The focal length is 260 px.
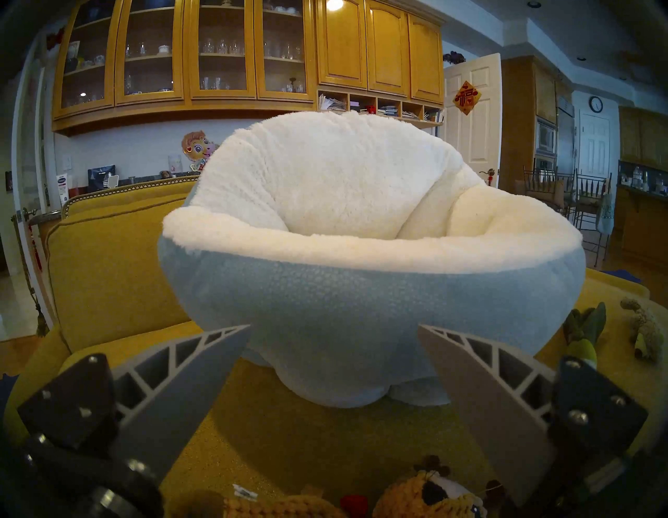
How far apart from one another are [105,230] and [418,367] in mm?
621

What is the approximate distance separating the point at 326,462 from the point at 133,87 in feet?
6.37

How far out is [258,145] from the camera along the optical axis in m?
0.32

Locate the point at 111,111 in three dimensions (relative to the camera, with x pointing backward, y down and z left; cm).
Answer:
(-116.0, -85.2, 128.0)

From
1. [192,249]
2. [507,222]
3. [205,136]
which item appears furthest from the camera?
[205,136]

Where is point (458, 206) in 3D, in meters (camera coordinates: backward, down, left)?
(-0.403, -0.088, -0.204)

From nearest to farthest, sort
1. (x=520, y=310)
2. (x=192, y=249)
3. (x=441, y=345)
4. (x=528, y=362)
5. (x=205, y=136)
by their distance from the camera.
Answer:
(x=528, y=362), (x=441, y=345), (x=520, y=310), (x=192, y=249), (x=205, y=136)

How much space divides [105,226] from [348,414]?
0.58 metres

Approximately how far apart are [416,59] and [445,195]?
2.33m

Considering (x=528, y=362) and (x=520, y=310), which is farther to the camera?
(x=520, y=310)

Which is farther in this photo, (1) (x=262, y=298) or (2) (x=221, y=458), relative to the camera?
(2) (x=221, y=458)

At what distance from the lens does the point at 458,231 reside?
388 mm

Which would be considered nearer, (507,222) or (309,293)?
(309,293)

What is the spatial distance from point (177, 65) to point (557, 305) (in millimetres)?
1936

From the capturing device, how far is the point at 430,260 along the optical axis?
0.440 feet

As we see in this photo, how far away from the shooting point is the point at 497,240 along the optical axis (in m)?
0.17

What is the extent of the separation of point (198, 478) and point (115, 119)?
1.91 m

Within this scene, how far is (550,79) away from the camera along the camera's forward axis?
2.66 meters

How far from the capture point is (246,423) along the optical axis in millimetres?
234

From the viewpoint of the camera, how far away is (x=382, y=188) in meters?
0.39

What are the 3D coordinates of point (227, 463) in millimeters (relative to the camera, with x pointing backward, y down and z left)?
(-191, 177, 92)

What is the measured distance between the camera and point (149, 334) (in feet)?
1.37

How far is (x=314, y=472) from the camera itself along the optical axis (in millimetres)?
186
